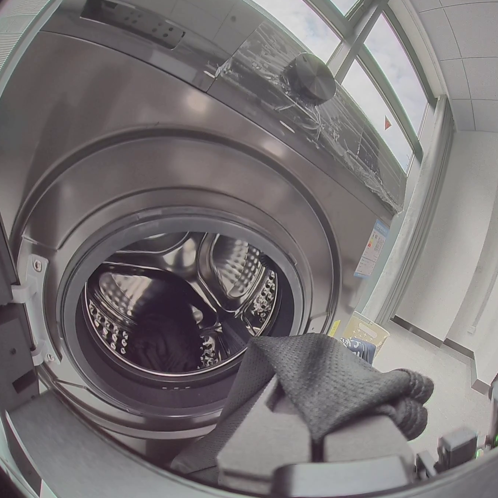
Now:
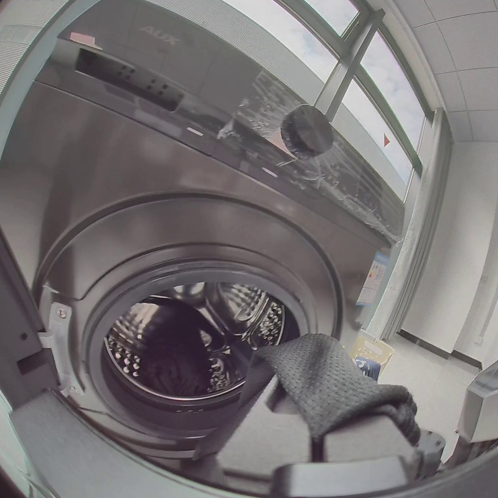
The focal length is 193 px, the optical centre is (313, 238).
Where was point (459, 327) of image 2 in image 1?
[453, 315]
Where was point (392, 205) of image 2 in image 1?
[393, 172]
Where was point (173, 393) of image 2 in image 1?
[160, 369]
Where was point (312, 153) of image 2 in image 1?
[312, 101]
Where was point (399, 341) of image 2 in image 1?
[393, 327]
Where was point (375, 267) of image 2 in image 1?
[374, 236]
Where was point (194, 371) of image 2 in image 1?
[183, 348]
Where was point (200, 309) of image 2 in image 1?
[192, 283]
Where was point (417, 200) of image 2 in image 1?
[417, 186]
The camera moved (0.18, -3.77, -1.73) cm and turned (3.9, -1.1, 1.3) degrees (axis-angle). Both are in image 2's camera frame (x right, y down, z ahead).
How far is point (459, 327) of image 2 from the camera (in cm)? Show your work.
In image 1: (453, 315)
Lens distortion: too large to triangulate
Depth by eye ≈ 162.2 cm
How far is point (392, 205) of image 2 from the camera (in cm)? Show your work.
In image 1: (393, 172)
Lens distortion: too large to triangulate
Depth by eye ≈ 35.7 cm
